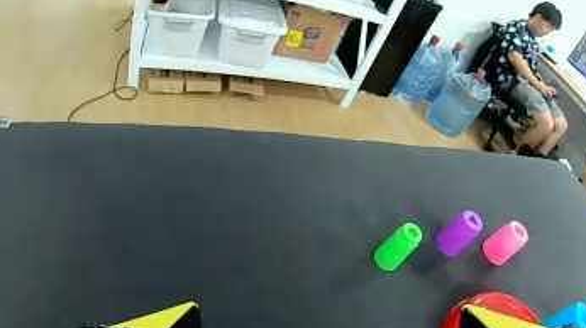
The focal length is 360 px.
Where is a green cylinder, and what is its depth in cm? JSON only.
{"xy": [392, 252], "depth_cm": 34.6}
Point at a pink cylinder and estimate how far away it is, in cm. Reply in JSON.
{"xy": [508, 239], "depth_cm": 41.2}
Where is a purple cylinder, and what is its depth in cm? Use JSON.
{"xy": [456, 235], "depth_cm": 39.3}
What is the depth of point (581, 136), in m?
2.211
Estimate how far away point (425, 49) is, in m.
1.960
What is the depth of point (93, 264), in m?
0.236
